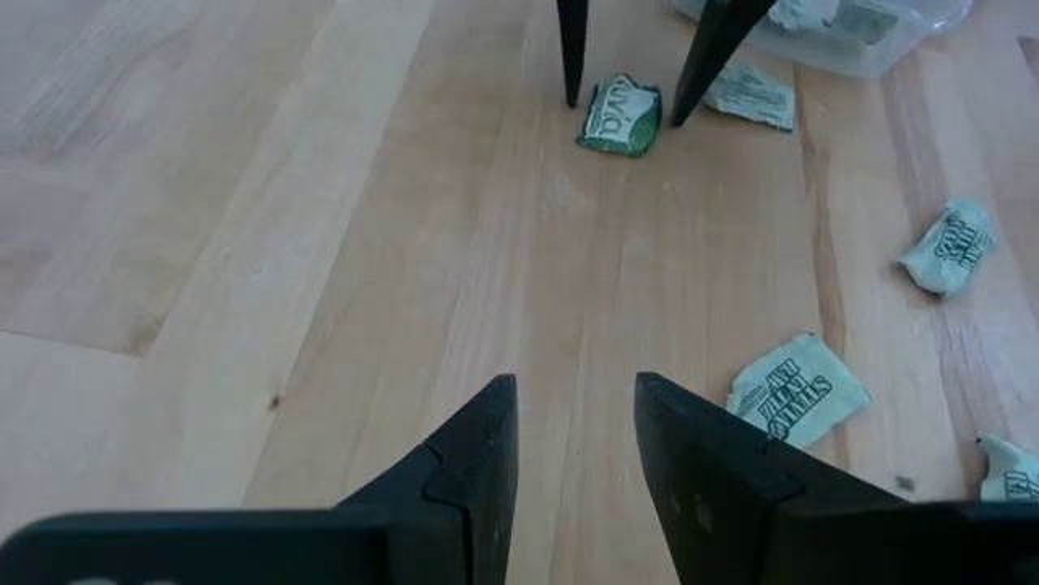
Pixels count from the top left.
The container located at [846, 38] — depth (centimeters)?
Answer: The container located at [846, 38] has a depth from the camera of 26.7cm.
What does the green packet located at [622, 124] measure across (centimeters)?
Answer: Side to side, the width of the green packet located at [622, 124] is about 3.1cm.
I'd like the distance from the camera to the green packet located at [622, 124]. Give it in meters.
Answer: The distance between the lens and the green packet located at [622, 124] is 0.227m.
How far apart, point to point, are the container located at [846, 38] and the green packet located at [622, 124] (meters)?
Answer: Going straight from the container located at [846, 38] to the green packet located at [622, 124] covers 0.142m.
